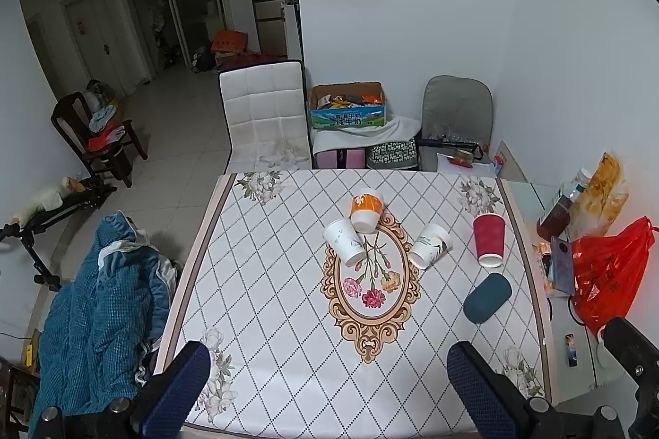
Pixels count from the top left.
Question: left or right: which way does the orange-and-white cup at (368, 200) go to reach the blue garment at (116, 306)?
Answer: left

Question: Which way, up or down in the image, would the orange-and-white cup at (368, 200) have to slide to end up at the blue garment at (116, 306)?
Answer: down

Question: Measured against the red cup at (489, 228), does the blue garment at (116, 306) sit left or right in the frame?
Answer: left

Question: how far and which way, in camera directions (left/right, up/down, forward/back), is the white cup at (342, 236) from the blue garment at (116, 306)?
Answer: 78.9cm right / 22.2cm up / 21.1cm back

